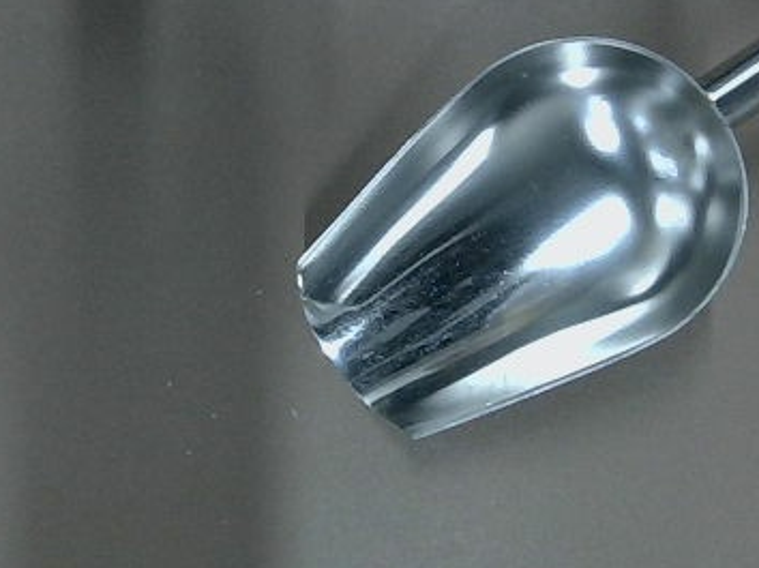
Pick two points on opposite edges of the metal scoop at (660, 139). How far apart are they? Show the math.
Actual size ≈ 7.9 cm
Opposite edges: (617, 42), (723, 281)
Apparent size = √((723 − 617)² + (281 − 42)²) = 261 px
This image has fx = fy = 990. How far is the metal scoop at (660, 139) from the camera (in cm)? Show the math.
Depth = focal length × actual size / apparent size = 990 × 7.9 / 261 = 30.0 cm
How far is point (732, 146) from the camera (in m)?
0.297
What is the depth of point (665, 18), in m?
0.339
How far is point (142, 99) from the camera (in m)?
0.340
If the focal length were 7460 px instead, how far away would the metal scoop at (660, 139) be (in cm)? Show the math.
Depth = focal length × actual size / apparent size = 7460 × 7.9 / 261 = 225.8 cm
